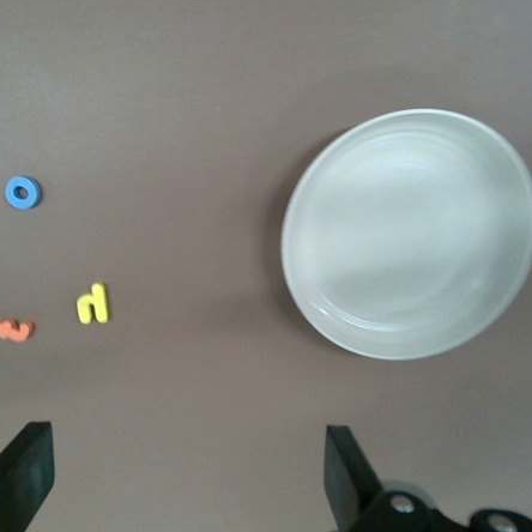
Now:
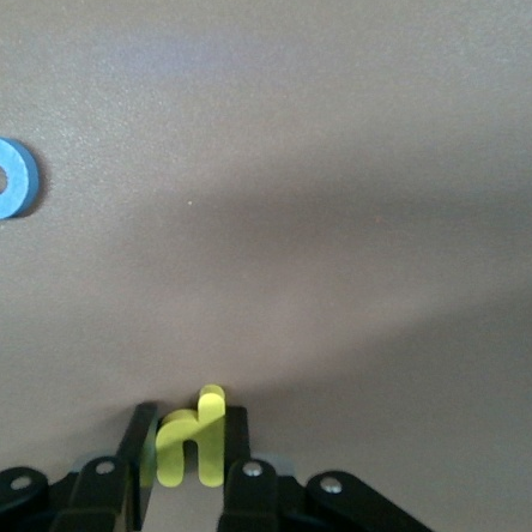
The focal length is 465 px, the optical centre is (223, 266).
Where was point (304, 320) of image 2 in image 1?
[142, 259]
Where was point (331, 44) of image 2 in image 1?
[156, 157]
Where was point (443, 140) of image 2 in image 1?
[197, 197]
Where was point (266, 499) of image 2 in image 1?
on the gripper
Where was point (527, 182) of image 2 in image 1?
[227, 216]
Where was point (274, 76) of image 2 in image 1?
[135, 166]
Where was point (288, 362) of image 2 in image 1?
[135, 275]
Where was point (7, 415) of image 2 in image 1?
[19, 287]
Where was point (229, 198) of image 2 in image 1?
[115, 209]
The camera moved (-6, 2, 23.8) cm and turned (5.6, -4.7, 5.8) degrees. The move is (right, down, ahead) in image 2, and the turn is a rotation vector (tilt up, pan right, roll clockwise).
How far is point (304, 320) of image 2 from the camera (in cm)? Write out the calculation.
Same point in image 1: (142, 259)
Lens distortion: small
Without the rotation = (142, 259) rotated by (-5.6, 4.7, -5.8) degrees = (183, 311)
Shift in x = 183 - 304 = -121 px
Pixels from centre = 183 - 223 = -40 px
Depth = (focal length * move right - pixels from centre * move ahead) / shift = (465 * (-6) - (-40) * 23.8) / (-121) = (-2790 - (-952)) / (-121) = -1838 / (-121) = 15.2 cm
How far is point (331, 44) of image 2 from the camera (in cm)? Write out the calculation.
Same point in image 1: (156, 157)
Lens distortion: small
Without the rotation = (156, 157) rotated by (-5.6, 4.7, -5.8) degrees = (187, 210)
Shift in y = 210 - 44 = 166 px
Pixels from centre = 210 - 266 = -56 px
Depth = (focal length * move down - pixels from centre * move ahead) / shift = (465 * 2 - (-56) * 23.8) / 166 = (930 - (-1332.8)) / 166 = 2262.8 / 166 = 13.6 cm
